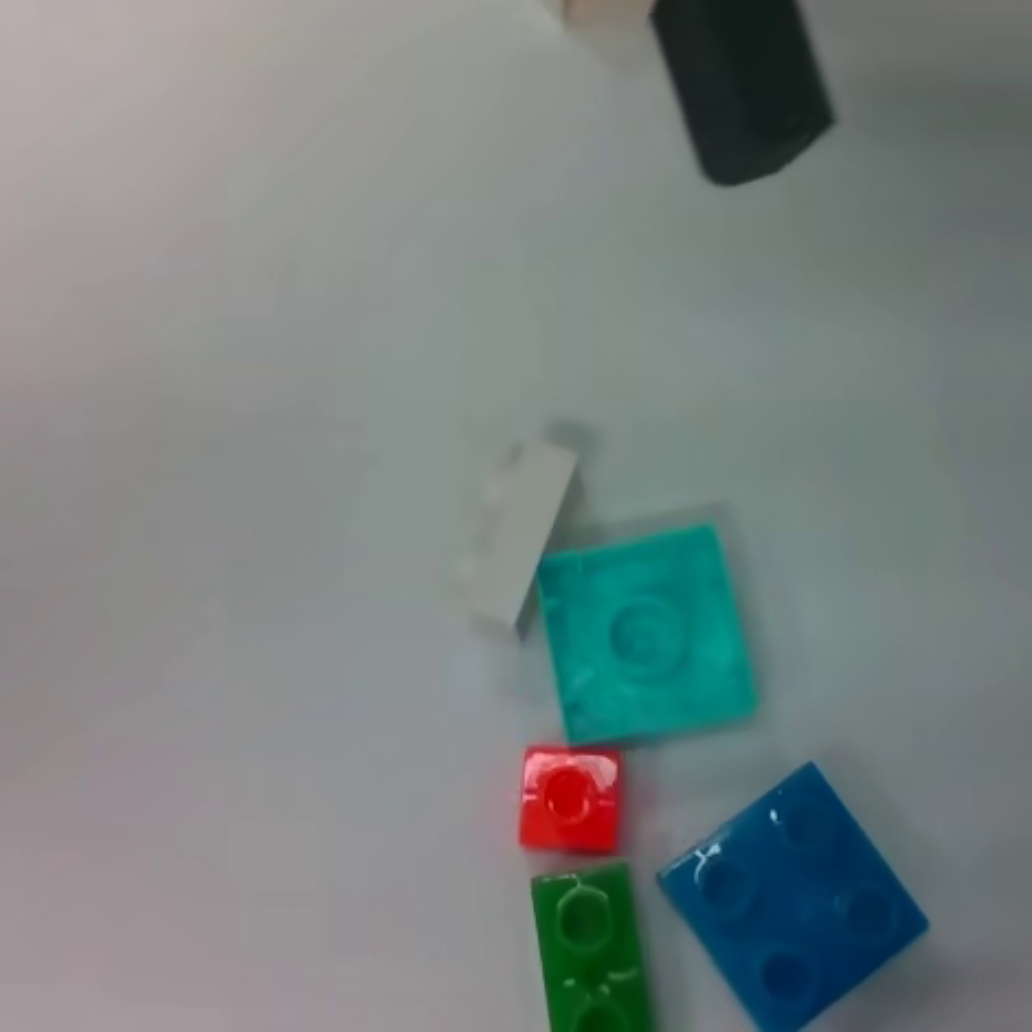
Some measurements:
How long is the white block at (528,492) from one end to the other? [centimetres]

3.3 centimetres

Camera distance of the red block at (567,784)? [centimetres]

21.3 centimetres

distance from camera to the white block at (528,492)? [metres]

0.224 metres

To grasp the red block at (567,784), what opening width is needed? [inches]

0.6 inches

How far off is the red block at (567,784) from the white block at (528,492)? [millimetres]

49 millimetres

